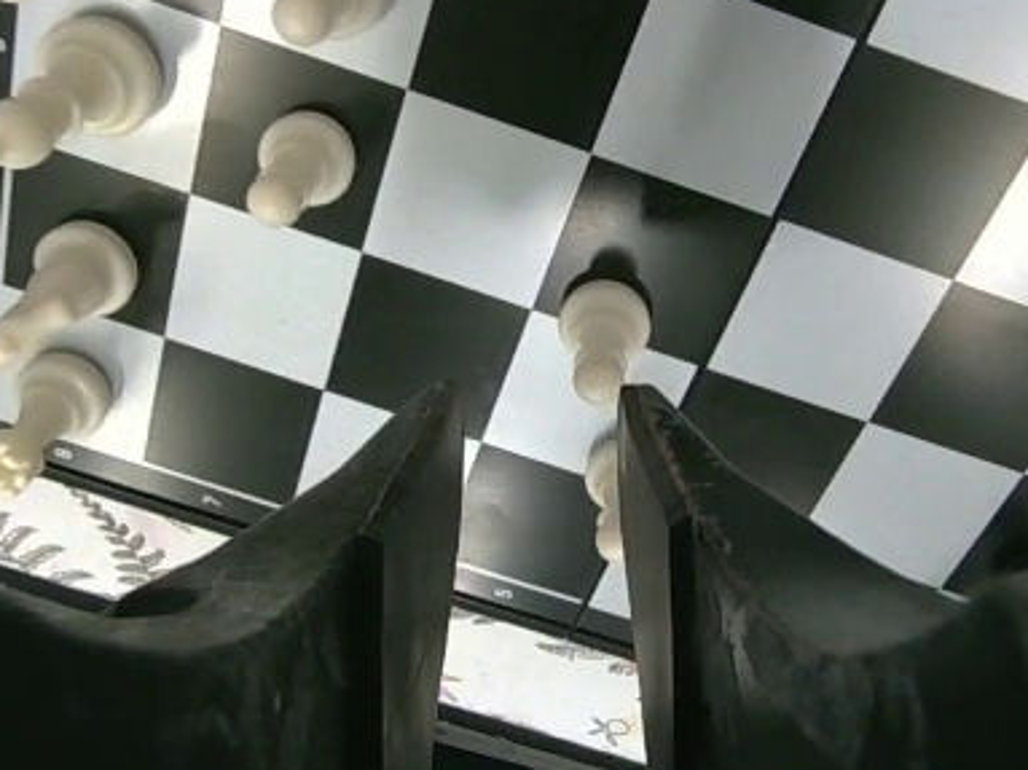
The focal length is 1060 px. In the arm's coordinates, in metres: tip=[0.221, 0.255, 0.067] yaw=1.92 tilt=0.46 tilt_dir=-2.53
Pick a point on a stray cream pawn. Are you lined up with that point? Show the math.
Stray cream pawn: pixel (605, 331)
Where the gripper would land: (560, 306)
Gap right in the image ≈ 0.008 m
Gap up in the image ≈ -0.002 m
Image right, in the arm's axes = (cos(yaw), sin(yaw)) = (cos(1.92), sin(1.92)) = (-0.342, 0.940)
Image up, in the arm's axes = (-sin(yaw), cos(yaw)) = (-0.940, -0.342)
Move = gap right × image right + gap up × image up = 0.008 × (-0.342, 0.940) + (-0.002) × (-0.940, -0.342) = (-0.001, 0.008) m
Goal = tip + move = (0.221, 0.255) + (-0.001, 0.008) = (0.220, 0.263) m
Distance to move = √((-0.001)² + 0.008²) = 0.008 m
Lined up (within 0.02 m)? 0.008 < 0.02, so yes
